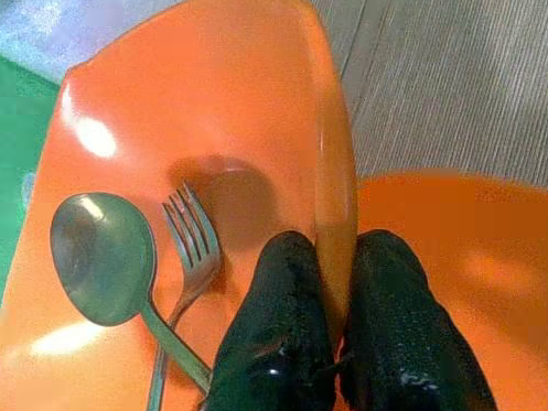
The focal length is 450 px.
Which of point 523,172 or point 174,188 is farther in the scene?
point 174,188

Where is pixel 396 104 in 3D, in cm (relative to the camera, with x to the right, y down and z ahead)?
(4.9, -4.1, 17.9)

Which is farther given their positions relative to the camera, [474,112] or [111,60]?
[111,60]

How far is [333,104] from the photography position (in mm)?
90

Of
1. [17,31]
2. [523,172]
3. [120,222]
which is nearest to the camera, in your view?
[523,172]

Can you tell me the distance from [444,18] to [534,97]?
0.05 metres

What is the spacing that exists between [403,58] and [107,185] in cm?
14.7

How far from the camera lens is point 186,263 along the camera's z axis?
181 mm

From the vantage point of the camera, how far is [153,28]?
7.25 inches

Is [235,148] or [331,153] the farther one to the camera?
[235,148]

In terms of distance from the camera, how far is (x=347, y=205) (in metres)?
0.08

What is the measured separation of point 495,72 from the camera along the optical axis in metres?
0.16

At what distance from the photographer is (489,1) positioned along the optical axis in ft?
0.55

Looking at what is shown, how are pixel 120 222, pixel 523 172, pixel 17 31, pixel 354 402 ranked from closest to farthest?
1. pixel 354 402
2. pixel 523 172
3. pixel 120 222
4. pixel 17 31

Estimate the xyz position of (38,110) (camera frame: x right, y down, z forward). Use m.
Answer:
(-0.166, -0.067, 0.326)

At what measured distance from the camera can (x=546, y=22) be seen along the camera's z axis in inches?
5.98

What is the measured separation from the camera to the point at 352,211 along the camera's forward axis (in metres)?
0.08

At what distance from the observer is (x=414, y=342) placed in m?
0.06

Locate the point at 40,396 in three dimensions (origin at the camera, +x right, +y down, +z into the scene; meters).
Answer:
(-0.104, 0.085, 0.203)

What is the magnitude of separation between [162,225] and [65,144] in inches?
2.71

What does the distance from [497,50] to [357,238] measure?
0.12m

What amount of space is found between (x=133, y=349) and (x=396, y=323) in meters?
0.16

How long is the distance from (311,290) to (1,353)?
203mm
